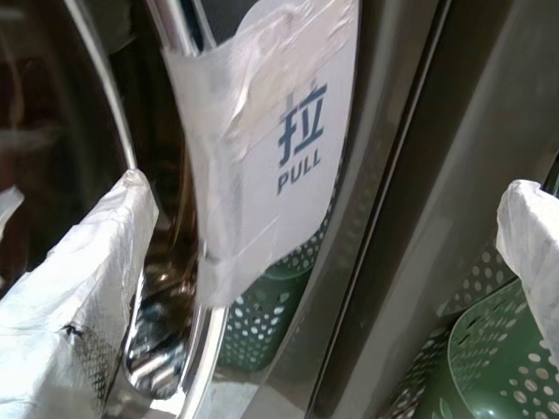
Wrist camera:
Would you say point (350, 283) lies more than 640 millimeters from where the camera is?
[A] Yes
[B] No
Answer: [B]
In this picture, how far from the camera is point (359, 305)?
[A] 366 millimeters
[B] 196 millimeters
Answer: [A]
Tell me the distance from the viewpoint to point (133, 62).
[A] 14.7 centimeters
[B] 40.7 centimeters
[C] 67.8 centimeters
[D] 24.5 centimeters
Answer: [A]
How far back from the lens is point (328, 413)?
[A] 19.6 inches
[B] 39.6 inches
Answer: [A]
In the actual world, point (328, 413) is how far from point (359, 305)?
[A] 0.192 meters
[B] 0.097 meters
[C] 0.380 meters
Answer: [A]
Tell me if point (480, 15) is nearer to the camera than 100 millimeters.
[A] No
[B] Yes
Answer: [A]
